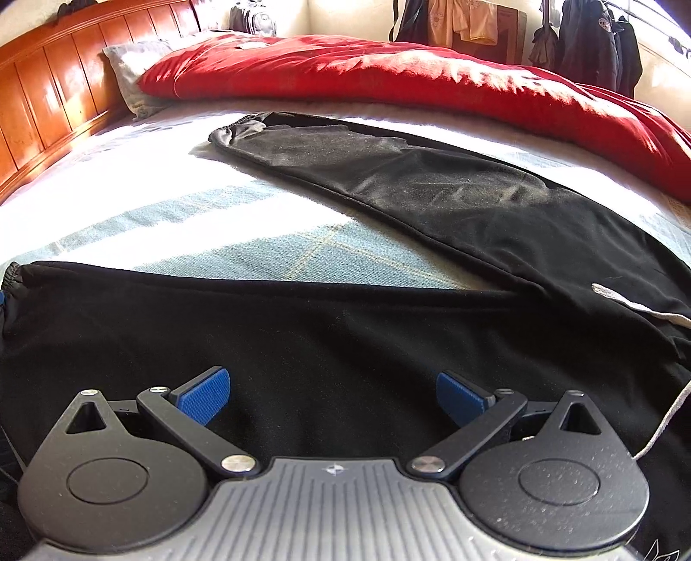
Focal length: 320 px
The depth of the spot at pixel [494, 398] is 9.0 cm.
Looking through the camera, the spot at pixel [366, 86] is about 55.3 cm away.
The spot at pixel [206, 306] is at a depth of 23.1 cm.
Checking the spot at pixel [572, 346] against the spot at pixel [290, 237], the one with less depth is the spot at pixel [572, 346].
